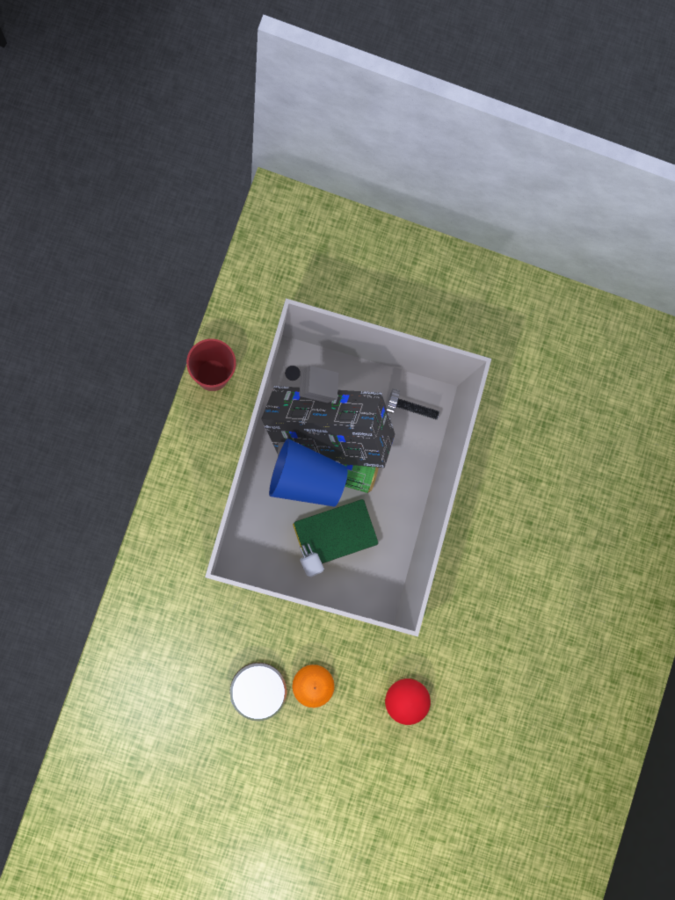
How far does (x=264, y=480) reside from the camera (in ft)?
5.953

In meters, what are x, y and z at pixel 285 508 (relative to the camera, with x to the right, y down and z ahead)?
(-0.081, 0.091, 1.812)

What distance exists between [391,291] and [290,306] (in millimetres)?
278

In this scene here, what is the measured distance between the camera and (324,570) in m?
1.808

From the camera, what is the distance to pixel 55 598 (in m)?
2.580

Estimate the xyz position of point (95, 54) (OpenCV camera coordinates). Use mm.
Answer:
(-562, -918, 2719)

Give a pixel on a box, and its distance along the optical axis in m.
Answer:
(332, 424), 1.654 m

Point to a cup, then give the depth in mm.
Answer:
(307, 476), 1615 mm

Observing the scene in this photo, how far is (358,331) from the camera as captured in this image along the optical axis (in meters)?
1.679

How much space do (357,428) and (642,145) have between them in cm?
153.6

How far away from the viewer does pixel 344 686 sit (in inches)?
70.64

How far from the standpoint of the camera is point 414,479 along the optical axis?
183.5 cm

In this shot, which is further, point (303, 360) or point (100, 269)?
point (100, 269)

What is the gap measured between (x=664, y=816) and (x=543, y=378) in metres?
0.684

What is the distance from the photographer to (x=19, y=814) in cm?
252.5

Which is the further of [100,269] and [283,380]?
[100,269]

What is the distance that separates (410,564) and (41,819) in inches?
26.32

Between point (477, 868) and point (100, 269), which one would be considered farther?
point (100, 269)

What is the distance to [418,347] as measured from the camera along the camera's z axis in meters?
1.672
